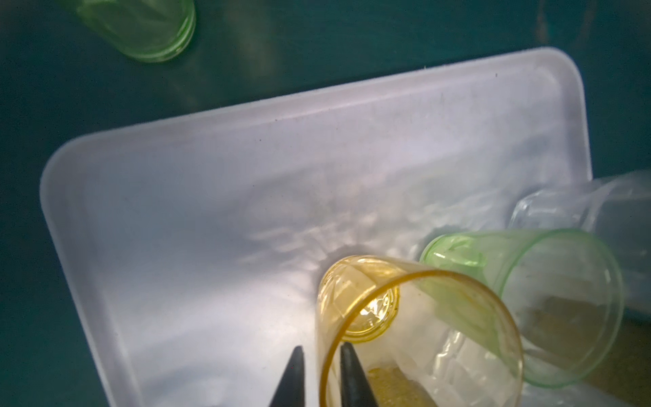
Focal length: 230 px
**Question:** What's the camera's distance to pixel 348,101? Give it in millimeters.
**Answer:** 162

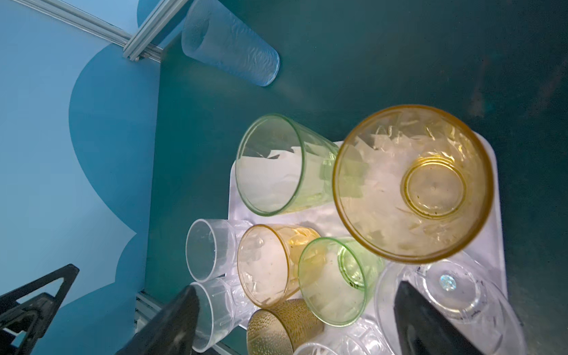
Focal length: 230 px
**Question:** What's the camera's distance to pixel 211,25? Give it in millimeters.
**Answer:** 290

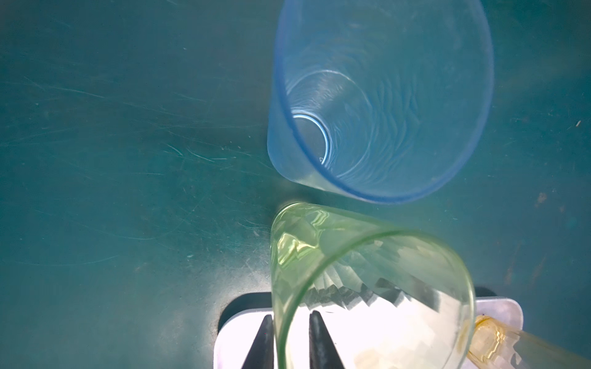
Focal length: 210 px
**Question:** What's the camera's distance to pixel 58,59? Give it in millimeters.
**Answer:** 162

